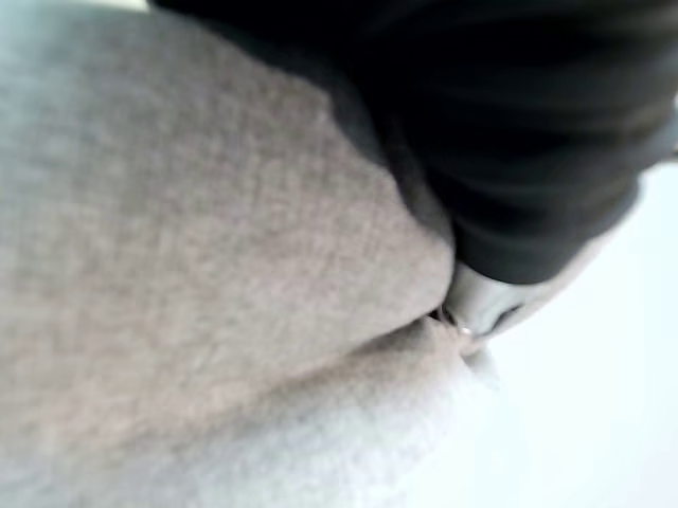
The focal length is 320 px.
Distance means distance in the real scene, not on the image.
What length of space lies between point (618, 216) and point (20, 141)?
0.100 metres

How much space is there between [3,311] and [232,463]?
43 millimetres

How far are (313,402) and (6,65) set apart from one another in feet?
0.238

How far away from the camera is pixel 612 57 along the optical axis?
4.2cm

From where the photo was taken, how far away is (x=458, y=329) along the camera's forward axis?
100 millimetres

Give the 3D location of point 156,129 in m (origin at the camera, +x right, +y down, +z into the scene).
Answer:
(-0.027, -0.019, 0.046)

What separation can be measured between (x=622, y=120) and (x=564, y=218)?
0.020 metres

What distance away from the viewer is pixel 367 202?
0.209ft

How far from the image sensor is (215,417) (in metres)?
0.062

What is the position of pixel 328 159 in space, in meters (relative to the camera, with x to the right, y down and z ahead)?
(-0.004, -0.019, 0.059)

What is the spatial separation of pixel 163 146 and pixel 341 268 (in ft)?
0.120

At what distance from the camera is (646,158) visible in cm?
5.6

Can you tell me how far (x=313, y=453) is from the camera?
0.223ft

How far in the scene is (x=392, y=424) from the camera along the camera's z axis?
7.8 centimetres

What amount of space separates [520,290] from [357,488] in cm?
6.1

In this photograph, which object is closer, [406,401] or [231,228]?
[231,228]

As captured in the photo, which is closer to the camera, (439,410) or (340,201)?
(340,201)

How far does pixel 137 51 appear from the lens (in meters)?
0.043

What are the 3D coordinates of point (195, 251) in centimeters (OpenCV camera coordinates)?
(-2.5, -0.2, 5.2)

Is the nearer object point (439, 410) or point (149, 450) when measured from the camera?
point (149, 450)

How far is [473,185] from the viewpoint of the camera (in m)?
0.063
